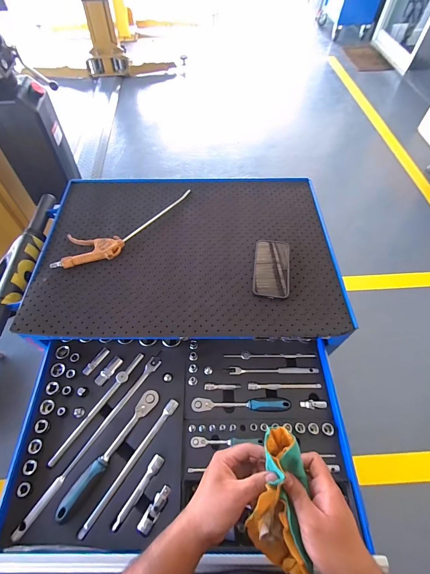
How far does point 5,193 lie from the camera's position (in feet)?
3.910

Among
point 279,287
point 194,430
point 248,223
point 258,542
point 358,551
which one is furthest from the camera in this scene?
point 248,223

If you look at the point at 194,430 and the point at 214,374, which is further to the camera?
the point at 214,374

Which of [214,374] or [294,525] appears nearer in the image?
[294,525]

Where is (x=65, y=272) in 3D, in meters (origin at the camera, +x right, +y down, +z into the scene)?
(-0.337, -0.034, 0.633)

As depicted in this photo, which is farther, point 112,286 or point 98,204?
point 98,204

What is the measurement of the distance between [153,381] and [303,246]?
0.455 meters

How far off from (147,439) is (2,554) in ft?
0.841

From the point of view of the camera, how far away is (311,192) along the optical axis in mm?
808

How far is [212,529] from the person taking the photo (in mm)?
351

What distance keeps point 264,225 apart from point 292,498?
0.557 m

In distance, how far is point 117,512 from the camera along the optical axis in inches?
18.90

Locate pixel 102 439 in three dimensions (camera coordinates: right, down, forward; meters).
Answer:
(-0.211, 0.283, 0.532)

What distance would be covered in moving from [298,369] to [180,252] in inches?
14.39

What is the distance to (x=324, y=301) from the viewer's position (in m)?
0.613

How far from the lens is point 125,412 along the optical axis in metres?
0.558

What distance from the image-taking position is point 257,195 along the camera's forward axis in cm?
79.7

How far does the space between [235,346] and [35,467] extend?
431 mm

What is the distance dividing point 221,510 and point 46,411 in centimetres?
38.7

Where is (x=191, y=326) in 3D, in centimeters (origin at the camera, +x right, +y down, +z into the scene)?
(-4.8, 7.7, 57.4)

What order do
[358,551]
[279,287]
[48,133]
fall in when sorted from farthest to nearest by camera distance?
[48,133] > [279,287] > [358,551]

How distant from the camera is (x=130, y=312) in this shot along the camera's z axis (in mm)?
586

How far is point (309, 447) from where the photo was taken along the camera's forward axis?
545 millimetres
